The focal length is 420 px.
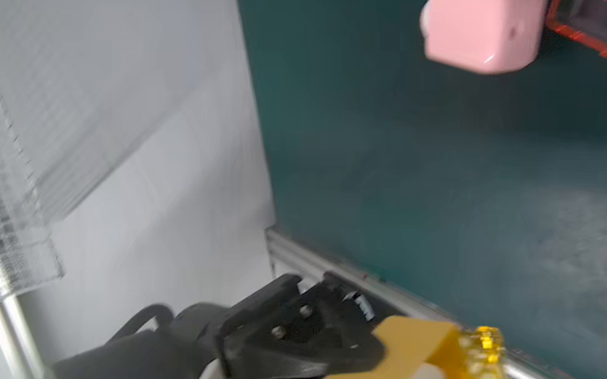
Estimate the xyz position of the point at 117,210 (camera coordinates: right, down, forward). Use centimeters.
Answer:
(-27.1, 3.0, 71.4)

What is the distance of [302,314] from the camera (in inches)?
9.59

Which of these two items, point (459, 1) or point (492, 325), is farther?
point (492, 325)

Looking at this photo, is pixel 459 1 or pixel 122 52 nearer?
pixel 459 1

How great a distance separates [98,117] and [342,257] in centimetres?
39.8

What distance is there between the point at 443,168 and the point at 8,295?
602mm

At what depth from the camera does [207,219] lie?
2.560 ft

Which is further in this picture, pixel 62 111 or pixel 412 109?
pixel 62 111

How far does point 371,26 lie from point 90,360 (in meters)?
0.38

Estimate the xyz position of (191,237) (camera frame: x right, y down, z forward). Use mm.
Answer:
(-180, 77, 773)

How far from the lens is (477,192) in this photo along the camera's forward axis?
0.39m

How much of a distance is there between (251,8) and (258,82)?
10.5 centimetres

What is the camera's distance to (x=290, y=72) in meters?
0.64

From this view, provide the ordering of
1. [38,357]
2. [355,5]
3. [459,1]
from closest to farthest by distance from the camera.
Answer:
1. [459,1]
2. [355,5]
3. [38,357]

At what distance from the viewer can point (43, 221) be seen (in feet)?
2.18

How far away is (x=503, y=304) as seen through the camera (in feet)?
1.27

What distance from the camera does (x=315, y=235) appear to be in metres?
0.69

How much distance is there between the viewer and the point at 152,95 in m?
0.70

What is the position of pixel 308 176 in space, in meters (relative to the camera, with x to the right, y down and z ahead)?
(0.014, -0.019, 0.665)

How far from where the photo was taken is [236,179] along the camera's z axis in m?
0.79

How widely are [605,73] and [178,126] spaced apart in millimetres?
617

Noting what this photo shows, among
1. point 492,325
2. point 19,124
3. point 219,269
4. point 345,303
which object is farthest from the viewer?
point 219,269

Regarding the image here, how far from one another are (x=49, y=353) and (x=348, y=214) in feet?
1.60
